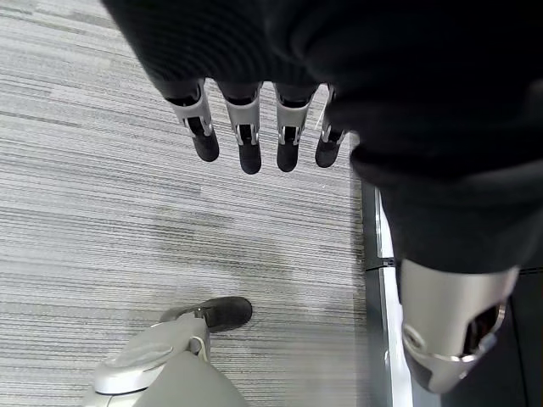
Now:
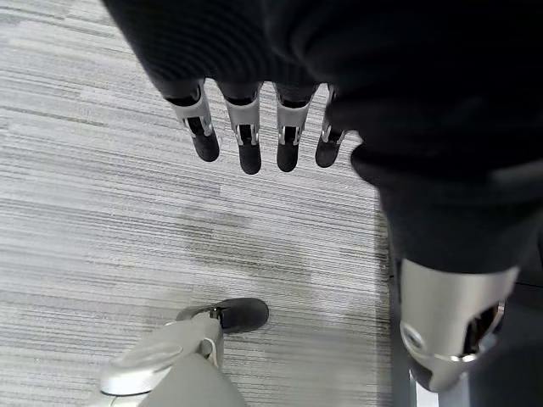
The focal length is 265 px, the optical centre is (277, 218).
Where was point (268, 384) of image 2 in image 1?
[253, 379]
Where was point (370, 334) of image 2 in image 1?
[349, 325]
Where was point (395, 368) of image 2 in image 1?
[372, 356]
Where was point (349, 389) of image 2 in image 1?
[330, 378]
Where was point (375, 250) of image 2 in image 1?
[351, 246]
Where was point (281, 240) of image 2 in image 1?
[262, 239]
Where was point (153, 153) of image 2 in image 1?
[130, 154]
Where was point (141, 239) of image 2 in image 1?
[120, 242]
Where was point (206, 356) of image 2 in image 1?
[196, 354]
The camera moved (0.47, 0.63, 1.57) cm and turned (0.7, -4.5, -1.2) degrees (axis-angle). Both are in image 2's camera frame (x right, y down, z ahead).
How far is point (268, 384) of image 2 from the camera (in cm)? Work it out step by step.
In image 1: (253, 379)
Lens distortion: small
Without the rotation = (253, 379) rotated by (-0.7, 4.5, 1.2) degrees = (270, 382)
Parallax in x = 270 - 268 = 2 px, too small to triangulate
Depth ≈ 52.4 cm
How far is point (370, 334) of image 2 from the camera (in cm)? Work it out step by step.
In image 1: (349, 325)
Lens distortion: small
Without the rotation = (349, 325) rotated by (-0.7, 4.5, 1.2) degrees = (370, 333)
Parallax in y = 333 - 334 = -1 px, too small to triangulate
Depth ≈ 58.1 cm
